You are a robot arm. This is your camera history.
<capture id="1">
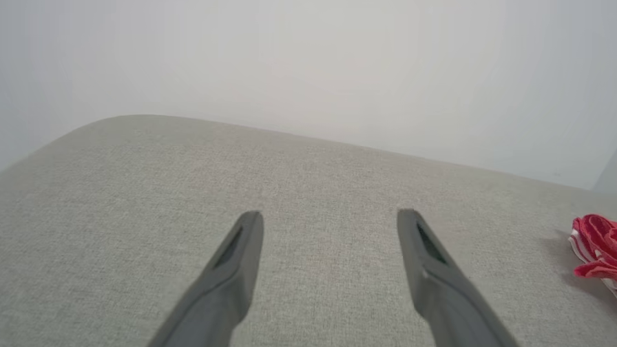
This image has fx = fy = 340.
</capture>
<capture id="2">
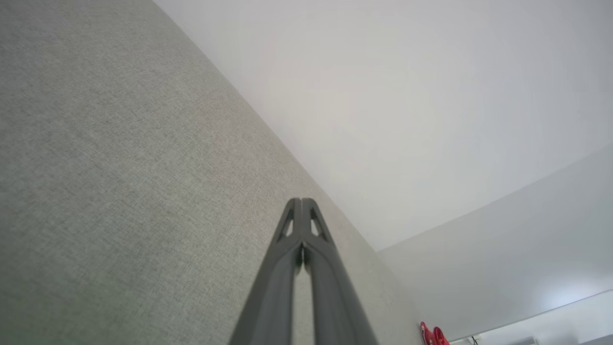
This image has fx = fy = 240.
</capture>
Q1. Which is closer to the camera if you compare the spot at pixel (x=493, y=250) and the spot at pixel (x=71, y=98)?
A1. I'd say the spot at pixel (x=71, y=98).

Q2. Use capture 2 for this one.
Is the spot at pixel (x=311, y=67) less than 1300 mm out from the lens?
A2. Yep.

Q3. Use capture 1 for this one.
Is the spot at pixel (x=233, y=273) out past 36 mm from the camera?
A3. Yep.

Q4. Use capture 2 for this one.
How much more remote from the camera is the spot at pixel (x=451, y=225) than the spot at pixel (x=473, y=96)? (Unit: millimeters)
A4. Depth difference is 218 mm.

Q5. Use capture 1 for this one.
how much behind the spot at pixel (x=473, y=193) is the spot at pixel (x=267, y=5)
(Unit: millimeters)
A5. My estimate is 180 mm.

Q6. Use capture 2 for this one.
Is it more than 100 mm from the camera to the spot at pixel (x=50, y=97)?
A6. Yep.

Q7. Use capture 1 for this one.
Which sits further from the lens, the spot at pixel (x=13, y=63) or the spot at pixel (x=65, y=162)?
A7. The farther one is the spot at pixel (x=13, y=63).

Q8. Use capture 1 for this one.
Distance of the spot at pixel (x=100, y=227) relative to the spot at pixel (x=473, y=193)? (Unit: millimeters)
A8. Best guess: 405 mm.

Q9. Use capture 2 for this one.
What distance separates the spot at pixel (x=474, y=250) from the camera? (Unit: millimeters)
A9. It's 813 mm away.

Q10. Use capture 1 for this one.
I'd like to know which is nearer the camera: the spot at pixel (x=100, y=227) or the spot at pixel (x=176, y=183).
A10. Closer: the spot at pixel (x=100, y=227)

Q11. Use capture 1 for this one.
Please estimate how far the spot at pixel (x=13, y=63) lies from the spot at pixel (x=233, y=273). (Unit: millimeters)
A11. 859 mm or so.

